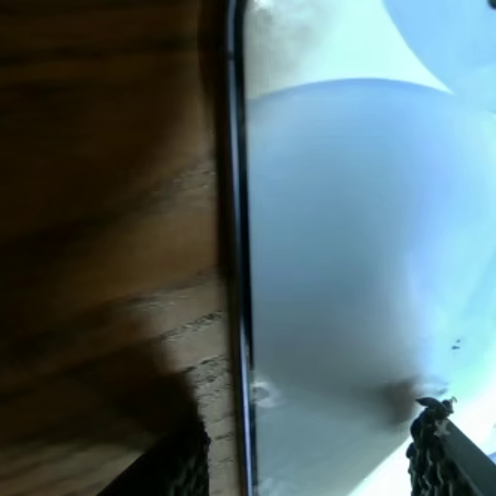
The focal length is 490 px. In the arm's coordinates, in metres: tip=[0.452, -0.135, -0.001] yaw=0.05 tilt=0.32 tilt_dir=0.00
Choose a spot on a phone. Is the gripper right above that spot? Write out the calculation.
Phone: at (439, 118)
Going straight down, the gripper lands at: (287, 436)
Gap right in the picture ≈ 0.022 m
Gap up in the picture ≈ 0.061 m
Picture right, in the arm's axes = (cos(yaw), sin(yaw)) = (cos(0.05), sin(0.05)) = (0.999, 0.050)
Picture up, in the arm's axes = (-sin(yaw), cos(yaw)) = (-0.050, 0.999)
Move = gap right × picture right + gap up × picture up = 0.022 × (0.999, 0.050) + 0.061 × (-0.050, 0.999) = (0.019, 0.062) m
Goal = tip + move = (0.452, -0.135) + (0.019, 0.062) = (0.471, -0.073) m
Length of the move = √(0.019² + 0.062²) = 0.065 m
Lined up (within 0.02 m)? 0.065 ≥ 0.02, so no
